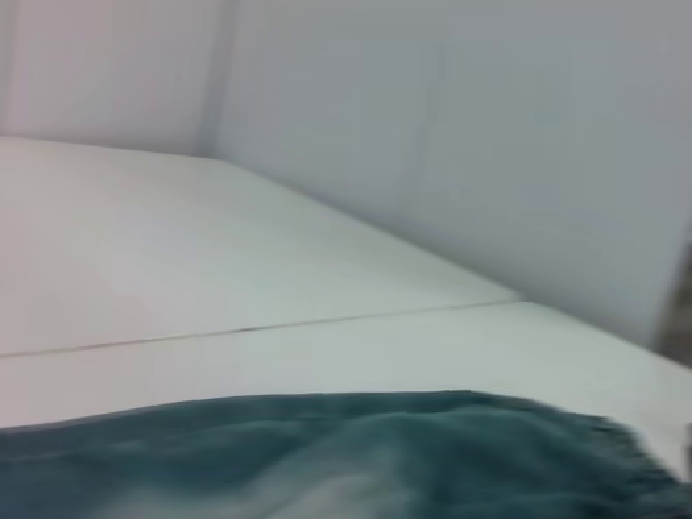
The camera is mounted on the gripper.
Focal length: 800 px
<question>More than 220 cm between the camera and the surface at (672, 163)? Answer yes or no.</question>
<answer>no</answer>
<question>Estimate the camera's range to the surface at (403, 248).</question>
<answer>107.6 cm</answer>
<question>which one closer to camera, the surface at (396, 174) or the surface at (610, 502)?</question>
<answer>the surface at (610, 502)</answer>
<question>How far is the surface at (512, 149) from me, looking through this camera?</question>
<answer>105.1 cm</answer>
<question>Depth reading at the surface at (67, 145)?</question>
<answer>112.6 cm</answer>
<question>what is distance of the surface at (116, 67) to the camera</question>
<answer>114.7 cm</answer>
